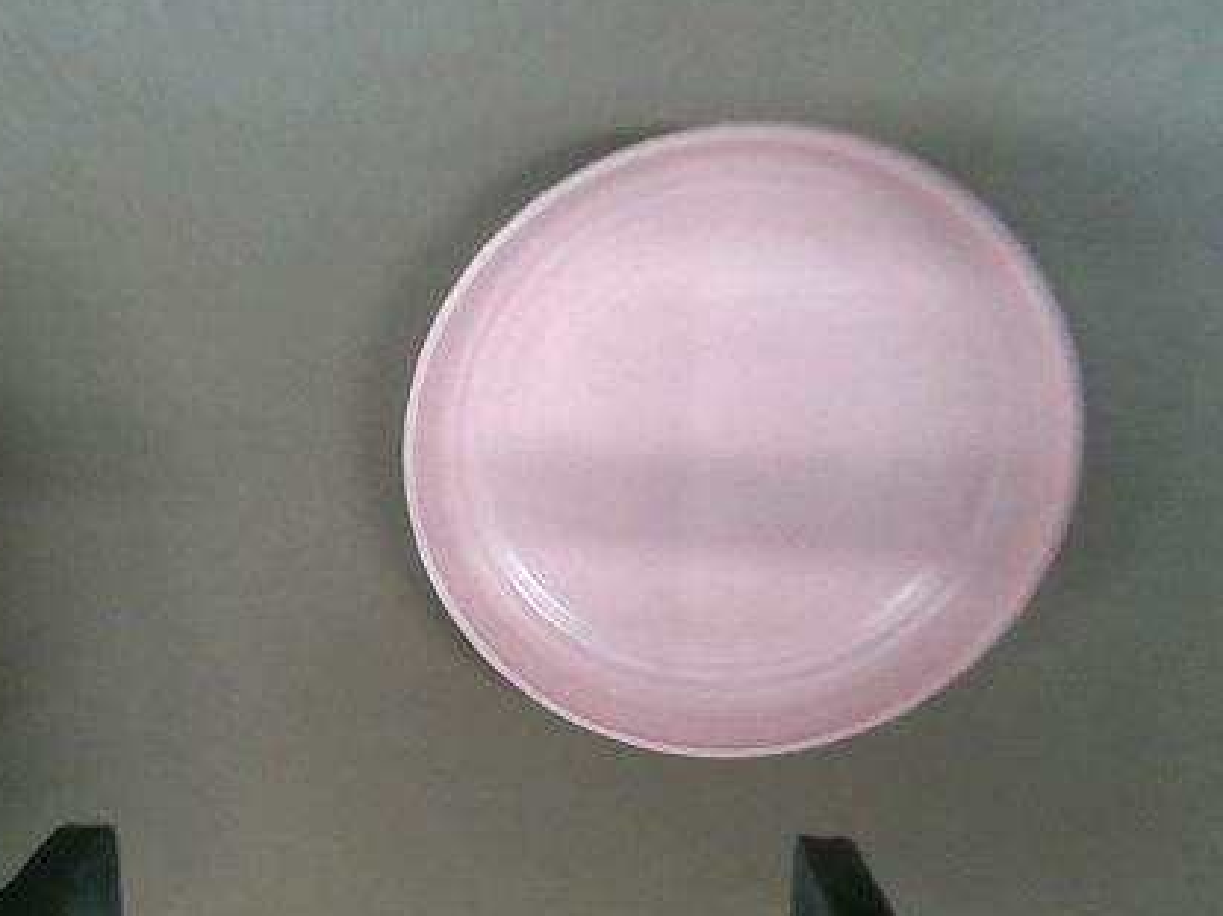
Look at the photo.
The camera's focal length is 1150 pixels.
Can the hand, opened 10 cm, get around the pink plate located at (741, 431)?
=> Nope.
